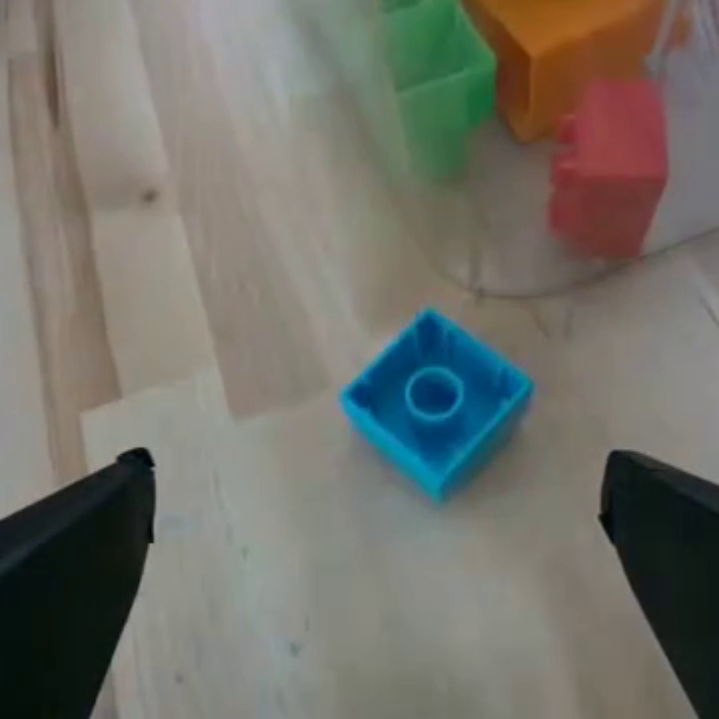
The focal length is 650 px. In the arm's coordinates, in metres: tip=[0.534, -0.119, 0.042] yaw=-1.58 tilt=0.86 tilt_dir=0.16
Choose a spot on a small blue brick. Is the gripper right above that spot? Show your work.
Small blue brick: pixel (438, 402)
Where the gripper would land: (410, 547)
Gap right in the picture ~ 0.010 m
Gap up in the picture ~ 0.031 m
Picture right, in the arm's axes = (cos(yaw), sin(yaw)) = (cos(-1.58), sin(-1.58)) = (-0.009, -1.000)
Picture up, in the arm's axes = (-sin(yaw), cos(yaw)) = (1.000, -0.009)
Move = gap right * picture right + gap up * picture up = 0.010 * (-0.009, -1.000) + 0.031 * (1.000, -0.009) = (0.031, -0.010) m
New position = tip + move = (0.534, -0.119) + (0.031, -0.010) = (0.565, -0.129) m
Length of the move = sqrt(0.031**2 + (-0.010)**2) = 0.033 m
Lined up (within 0.02 m)? 0.033 >= 0.02, so no
